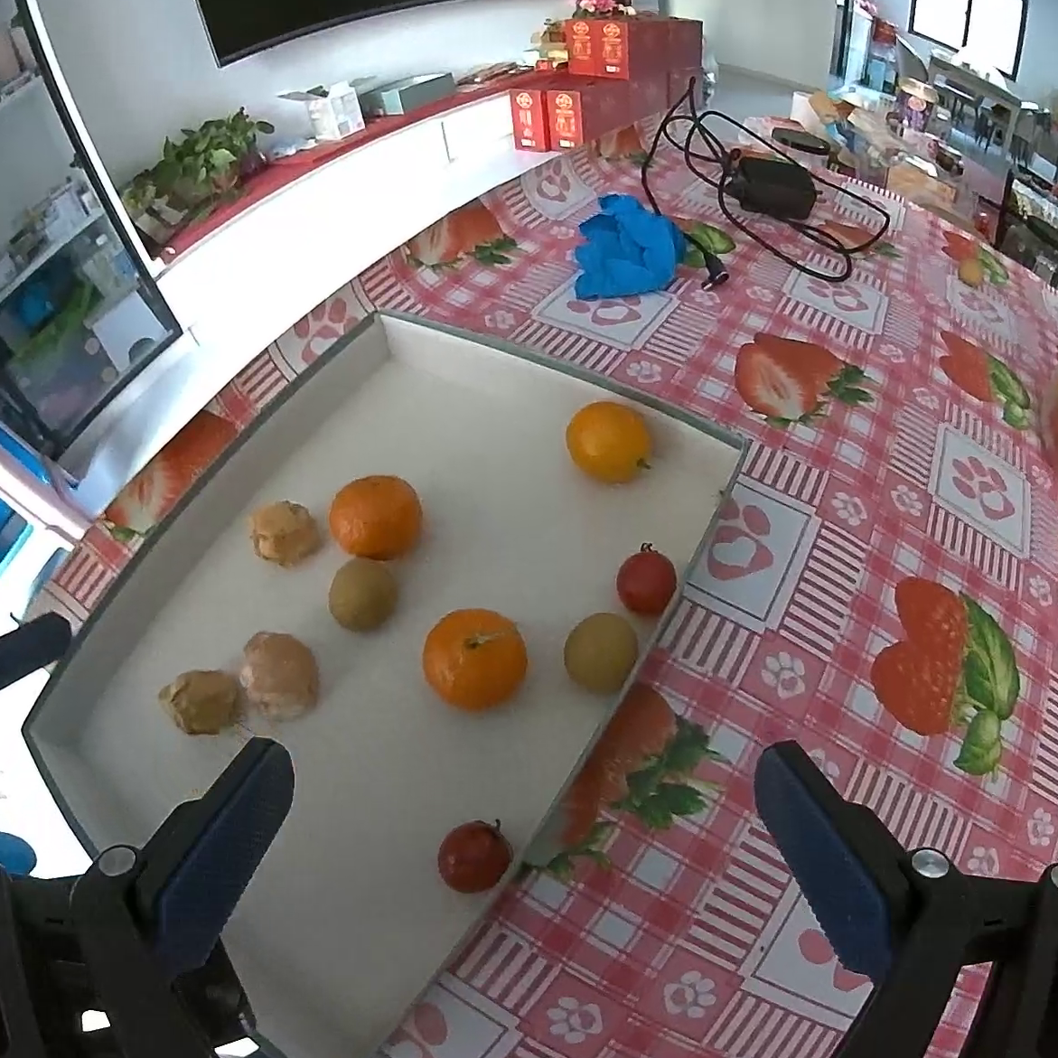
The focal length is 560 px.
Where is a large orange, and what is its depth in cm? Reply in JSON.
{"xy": [477, 664], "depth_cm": 17.9}
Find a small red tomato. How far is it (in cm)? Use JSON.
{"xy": [648, 578], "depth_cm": 20.1}
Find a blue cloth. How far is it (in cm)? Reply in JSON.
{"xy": [632, 248], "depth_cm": 33.0}
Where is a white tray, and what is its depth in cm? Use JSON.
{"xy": [346, 921], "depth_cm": 16.6}
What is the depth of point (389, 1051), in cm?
14.3
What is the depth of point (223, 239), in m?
1.131
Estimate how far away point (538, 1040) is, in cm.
14.4
